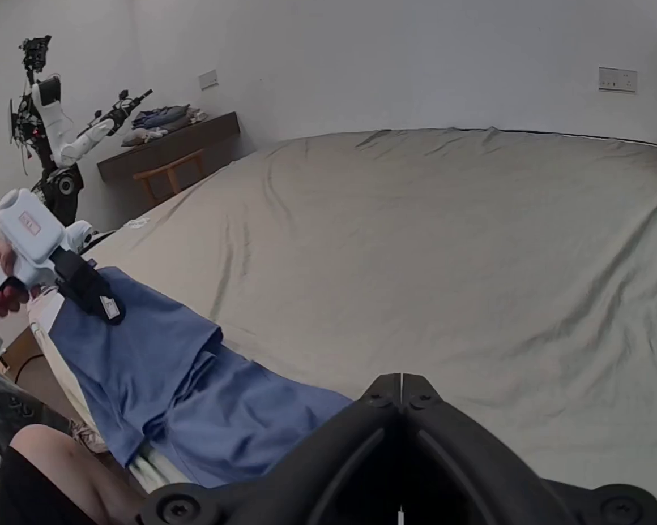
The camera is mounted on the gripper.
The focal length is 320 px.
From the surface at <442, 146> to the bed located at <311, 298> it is 84.2 cm.
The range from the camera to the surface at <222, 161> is 205.2 cm.
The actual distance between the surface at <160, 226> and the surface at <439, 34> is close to 129.4 cm.
